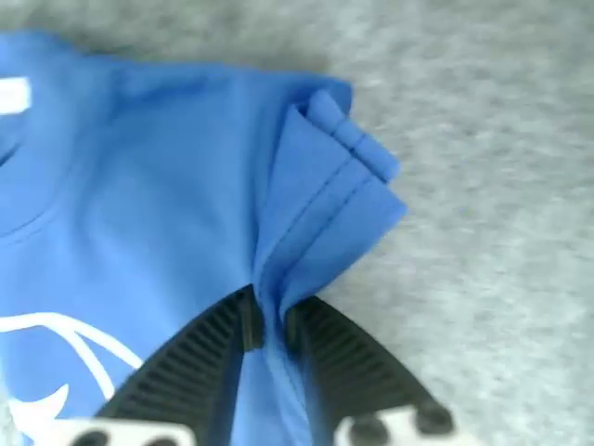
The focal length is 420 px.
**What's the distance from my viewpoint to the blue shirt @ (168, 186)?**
Maybe 144 mm.

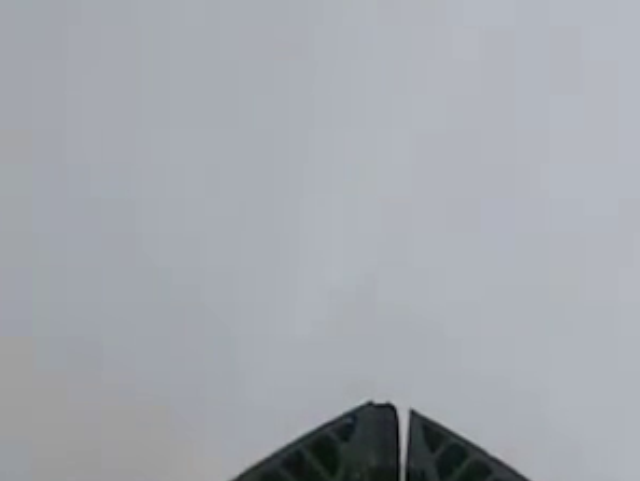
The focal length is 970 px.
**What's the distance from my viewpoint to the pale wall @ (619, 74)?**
Maybe 502 mm.

